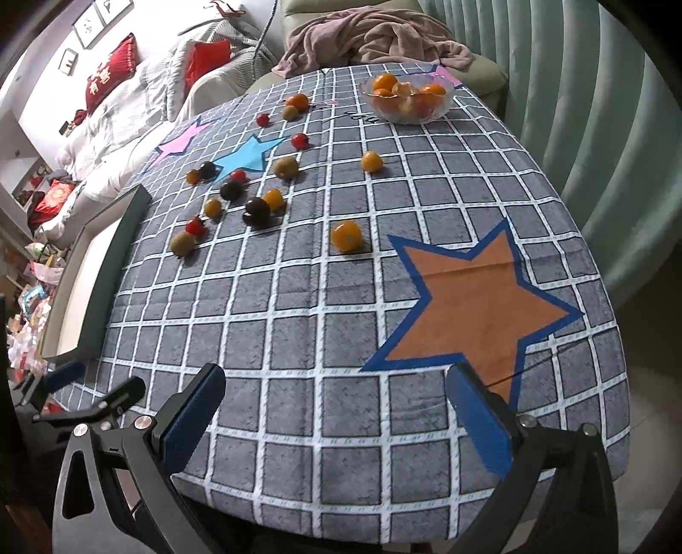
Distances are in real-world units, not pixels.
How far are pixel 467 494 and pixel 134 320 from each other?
32.4cm

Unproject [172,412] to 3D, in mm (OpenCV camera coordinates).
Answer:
(-55, 41, 70)

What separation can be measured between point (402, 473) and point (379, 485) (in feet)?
0.047

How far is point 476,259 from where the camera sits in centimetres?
17.1

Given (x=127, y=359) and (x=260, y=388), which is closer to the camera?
(x=260, y=388)

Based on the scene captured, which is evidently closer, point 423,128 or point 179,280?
point 179,280

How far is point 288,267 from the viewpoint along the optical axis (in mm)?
202

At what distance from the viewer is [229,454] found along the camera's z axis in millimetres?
141

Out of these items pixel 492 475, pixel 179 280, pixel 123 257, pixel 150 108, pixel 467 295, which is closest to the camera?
pixel 492 475

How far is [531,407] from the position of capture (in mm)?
115

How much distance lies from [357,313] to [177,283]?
181mm

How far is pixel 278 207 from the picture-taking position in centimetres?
23.5

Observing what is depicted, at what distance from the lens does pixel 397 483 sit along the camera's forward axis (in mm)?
114

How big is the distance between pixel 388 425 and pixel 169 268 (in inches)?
10.04

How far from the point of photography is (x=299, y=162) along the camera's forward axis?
27.5 centimetres

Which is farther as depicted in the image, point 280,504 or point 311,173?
point 311,173

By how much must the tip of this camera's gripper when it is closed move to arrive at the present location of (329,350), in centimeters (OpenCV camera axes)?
(-0.5, 0.1, 3.4)

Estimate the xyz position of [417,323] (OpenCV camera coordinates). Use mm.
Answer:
(53, 20, 160)

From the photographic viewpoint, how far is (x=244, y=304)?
196 mm

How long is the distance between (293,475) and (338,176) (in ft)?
0.841

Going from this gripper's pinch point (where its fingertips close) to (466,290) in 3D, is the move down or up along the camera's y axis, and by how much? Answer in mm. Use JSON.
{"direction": "up", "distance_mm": 37}

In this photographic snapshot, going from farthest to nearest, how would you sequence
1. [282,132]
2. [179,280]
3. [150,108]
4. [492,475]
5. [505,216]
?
[150,108]
[282,132]
[179,280]
[505,216]
[492,475]

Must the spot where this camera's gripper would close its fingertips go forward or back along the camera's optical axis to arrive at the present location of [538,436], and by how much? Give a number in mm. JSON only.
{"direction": "back", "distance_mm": 77}

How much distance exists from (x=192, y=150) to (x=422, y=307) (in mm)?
494

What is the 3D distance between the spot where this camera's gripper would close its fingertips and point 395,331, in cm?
5.0

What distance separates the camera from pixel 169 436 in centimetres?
6.1

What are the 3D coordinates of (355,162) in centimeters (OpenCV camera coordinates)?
(2.2, -13.6, 25.3)
